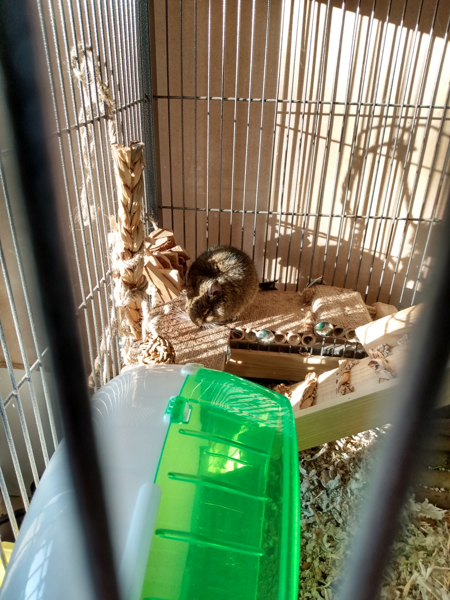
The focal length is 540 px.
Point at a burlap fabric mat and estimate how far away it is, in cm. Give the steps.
Location: (256, 320)
Edges: (159, 334), (393, 307)
Span in pixels = √((393 - 159)² + (334 - 307)²) = 236 px
Real span ≈ 32.1 cm
Distance from the camera = focal length · real span / span in pixels = 540 · 32.1 / 236 = 73.4 cm
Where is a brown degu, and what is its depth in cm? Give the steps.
Location: (220, 286)
Edges: (196, 324), (241, 250)
Span in pixels = √((241 - 196)² + (324 - 250)²) = 87 px
Real span ≈ 11.6 cm
Distance from the camera = focal length · real span / span in pixels = 540 · 11.6 / 87 = 72.0 cm
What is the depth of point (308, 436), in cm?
52.0
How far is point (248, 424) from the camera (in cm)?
43.7
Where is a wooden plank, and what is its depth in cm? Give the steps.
Location: (276, 365)
Edges: (227, 363), (336, 366)
Span in pixels = √((336 - 227)² + (366 - 363)²) = 109 px
Real span ≈ 14.0 cm
Distance from the camera = focal length · real span / span in pixels = 540 · 14.0 / 109 = 69.4 cm
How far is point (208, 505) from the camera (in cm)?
38.4
